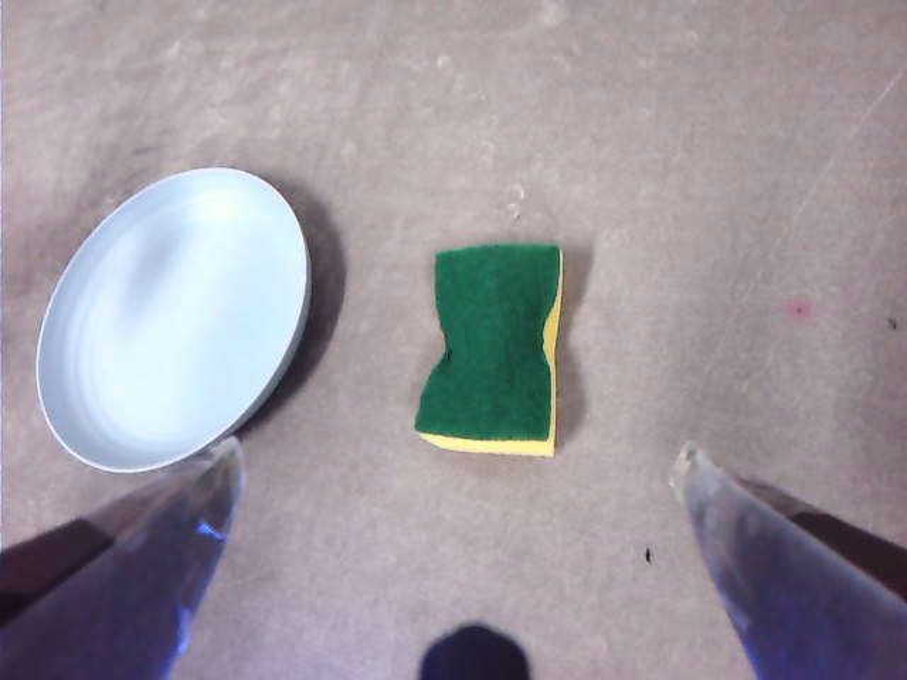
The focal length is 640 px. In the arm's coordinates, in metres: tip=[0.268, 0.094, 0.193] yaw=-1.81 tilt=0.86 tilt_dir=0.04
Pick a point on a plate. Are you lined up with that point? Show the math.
Plate: pixel (172, 319)
Going straight down, the gripper lands at: (580, 560)
Offset right in the picture ≈ -0.250 m
Offset up in the picture ≈ 0.153 m
Picture right, in the arm's axes = (cos(yaw), sin(yaw)) = (cos(-1.81), sin(-1.81)) = (-0.237, -0.972)
Picture up, in the arm's axes = (-sin(yaw), cos(yaw)) = (0.972, -0.237)
Move = offset right × picture right + offset up × picture up = -0.250 × (-0.237, -0.972) + 0.153 × (0.972, -0.237) = (0.208, 0.207) m
New position = tip + move = (0.268, 0.094) + (0.208, 0.207) = (0.476, 0.301) m
Distance to move = √(0.208² + 0.207²) = 0.293 m
Lined up (within 0.02 m)? 0.293 ≥ 0.02, so no
